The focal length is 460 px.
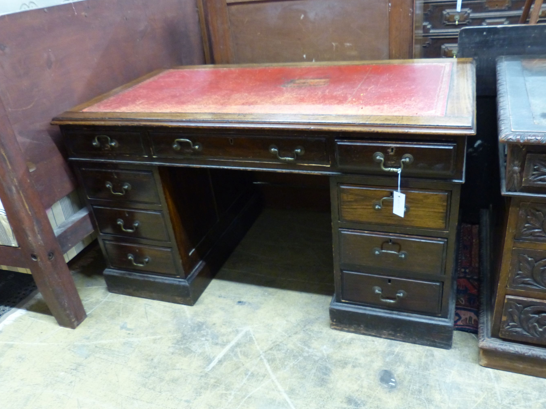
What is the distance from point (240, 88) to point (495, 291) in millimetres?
1044

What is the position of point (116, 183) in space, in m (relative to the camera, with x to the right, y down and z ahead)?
(-0.54, -0.07, 1.61)

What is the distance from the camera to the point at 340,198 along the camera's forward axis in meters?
1.34

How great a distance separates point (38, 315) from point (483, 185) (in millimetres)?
1849

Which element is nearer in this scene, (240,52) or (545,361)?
(545,361)

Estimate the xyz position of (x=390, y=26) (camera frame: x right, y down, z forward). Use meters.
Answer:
(0.46, -0.70, 1.80)

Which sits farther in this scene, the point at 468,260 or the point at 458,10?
the point at 458,10

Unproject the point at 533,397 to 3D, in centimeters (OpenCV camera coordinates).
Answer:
(73, 54, 127)

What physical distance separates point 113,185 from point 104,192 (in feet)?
0.19

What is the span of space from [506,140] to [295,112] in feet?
1.83

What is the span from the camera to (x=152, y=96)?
5.30 feet

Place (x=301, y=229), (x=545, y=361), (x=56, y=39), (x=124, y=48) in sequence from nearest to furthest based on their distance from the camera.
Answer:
(x=545, y=361)
(x=56, y=39)
(x=124, y=48)
(x=301, y=229)

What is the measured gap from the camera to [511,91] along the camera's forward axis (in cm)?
123

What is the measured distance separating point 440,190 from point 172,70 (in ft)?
4.08

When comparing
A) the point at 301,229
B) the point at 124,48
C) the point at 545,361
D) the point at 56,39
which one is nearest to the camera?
the point at 545,361

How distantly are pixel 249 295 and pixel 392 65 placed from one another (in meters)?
1.02

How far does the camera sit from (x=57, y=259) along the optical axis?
5.31 feet

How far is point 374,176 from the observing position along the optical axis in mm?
1266

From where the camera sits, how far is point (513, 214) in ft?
3.71

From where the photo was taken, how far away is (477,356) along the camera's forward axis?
1.41 meters

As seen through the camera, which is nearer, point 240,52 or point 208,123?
point 208,123

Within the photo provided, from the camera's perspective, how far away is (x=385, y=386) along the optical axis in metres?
1.35

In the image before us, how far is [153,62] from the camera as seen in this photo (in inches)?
77.2
